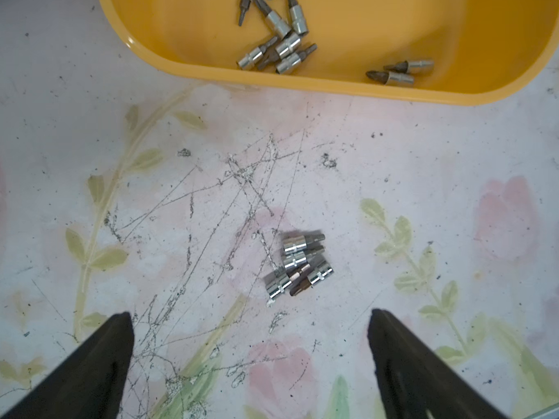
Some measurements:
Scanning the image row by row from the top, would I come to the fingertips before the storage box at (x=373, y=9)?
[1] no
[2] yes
[1] no
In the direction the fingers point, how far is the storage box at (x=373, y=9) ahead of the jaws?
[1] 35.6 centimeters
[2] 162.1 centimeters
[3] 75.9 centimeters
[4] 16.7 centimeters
[4] 16.7 centimeters
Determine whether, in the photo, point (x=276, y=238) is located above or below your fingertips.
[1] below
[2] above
[2] above
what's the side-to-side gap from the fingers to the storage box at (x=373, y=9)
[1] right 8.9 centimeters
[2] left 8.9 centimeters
[1] right 8.9 centimeters
